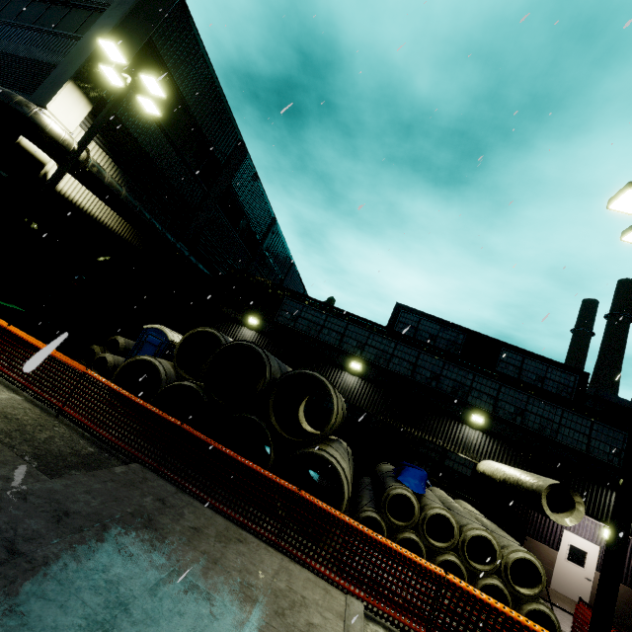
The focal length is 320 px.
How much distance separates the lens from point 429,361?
15641 millimetres

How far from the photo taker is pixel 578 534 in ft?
46.8

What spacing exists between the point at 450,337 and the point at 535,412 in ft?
19.0

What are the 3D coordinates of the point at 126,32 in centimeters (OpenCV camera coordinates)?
(-688, -1033, 1149)

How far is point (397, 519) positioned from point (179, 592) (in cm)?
686

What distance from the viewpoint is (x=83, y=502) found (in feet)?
16.0

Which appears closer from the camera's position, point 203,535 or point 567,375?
point 203,535

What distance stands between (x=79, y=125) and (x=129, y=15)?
4.37 meters

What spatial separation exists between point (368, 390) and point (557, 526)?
1040 cm

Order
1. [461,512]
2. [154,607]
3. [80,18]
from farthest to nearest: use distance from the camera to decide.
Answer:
1. [80,18]
2. [461,512]
3. [154,607]

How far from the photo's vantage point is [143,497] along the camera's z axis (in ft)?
18.9

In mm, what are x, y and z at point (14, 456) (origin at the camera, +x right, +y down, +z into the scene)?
(-4926, 2298, 5160)

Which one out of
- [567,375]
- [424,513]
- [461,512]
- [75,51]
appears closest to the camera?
[424,513]

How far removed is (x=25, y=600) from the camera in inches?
121

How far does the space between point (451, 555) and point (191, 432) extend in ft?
24.8

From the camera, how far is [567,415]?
14133mm

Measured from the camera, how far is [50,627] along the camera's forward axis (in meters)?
2.94

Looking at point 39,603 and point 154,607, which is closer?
point 39,603

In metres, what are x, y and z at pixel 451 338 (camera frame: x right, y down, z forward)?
(8.08, 1.32, 18.80)

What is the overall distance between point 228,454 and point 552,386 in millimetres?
18168

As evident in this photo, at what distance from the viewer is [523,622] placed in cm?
532

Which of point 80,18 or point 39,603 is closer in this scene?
point 39,603

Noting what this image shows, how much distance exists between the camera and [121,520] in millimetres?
4859
